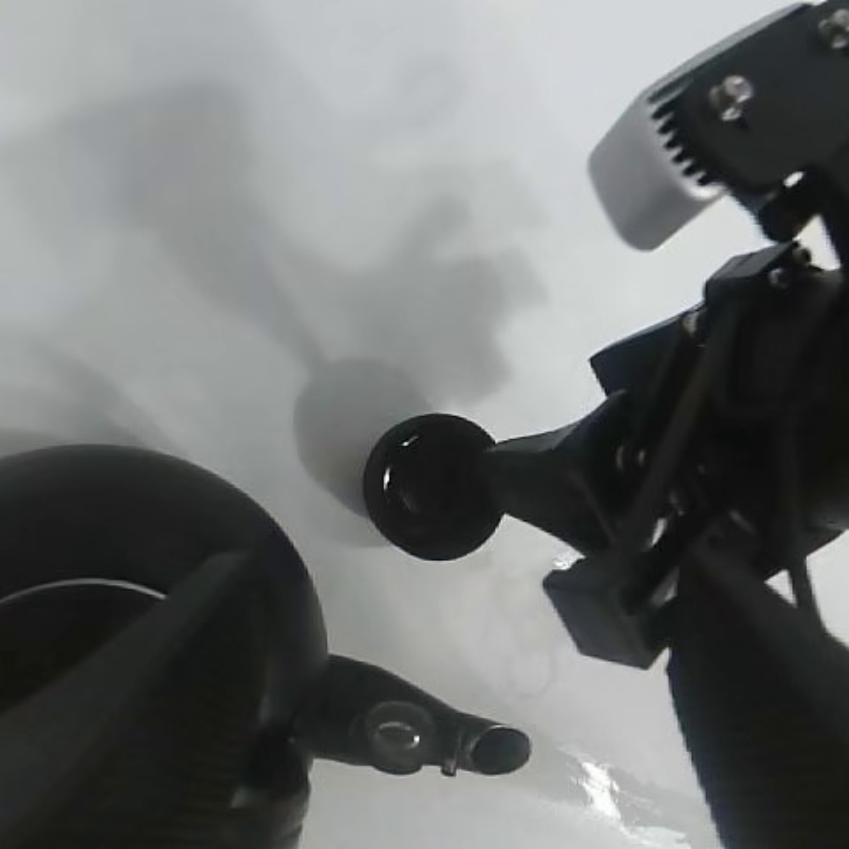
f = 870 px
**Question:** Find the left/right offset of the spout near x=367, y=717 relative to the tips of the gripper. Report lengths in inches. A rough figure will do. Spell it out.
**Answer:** one inch left

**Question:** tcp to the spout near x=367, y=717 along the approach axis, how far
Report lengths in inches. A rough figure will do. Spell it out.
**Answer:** three inches

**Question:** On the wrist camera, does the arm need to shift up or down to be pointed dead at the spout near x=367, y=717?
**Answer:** down

